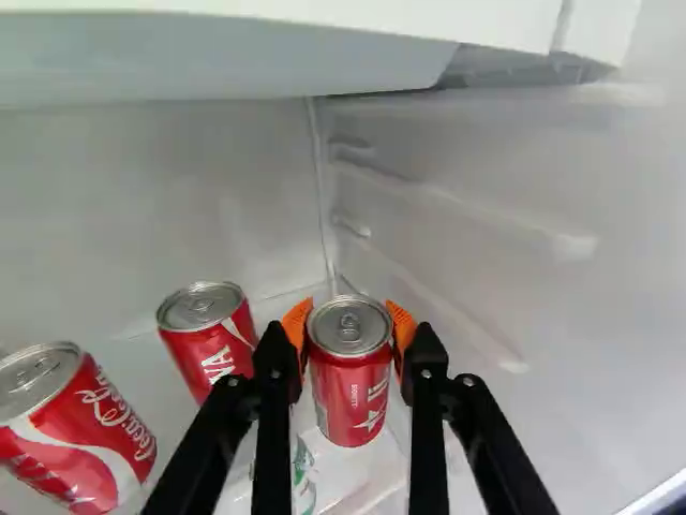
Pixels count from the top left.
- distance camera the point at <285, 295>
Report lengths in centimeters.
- 38.5 centimeters.
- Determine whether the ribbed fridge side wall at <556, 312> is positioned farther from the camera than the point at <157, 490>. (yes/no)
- Yes
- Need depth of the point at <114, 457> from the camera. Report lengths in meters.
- That's 0.146 meters.
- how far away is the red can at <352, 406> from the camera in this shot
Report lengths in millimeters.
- The camera is 160 millimeters from the red can at <352, 406>.
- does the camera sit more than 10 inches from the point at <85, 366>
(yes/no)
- No
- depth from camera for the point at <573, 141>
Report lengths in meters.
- Its depth is about 0.110 meters.
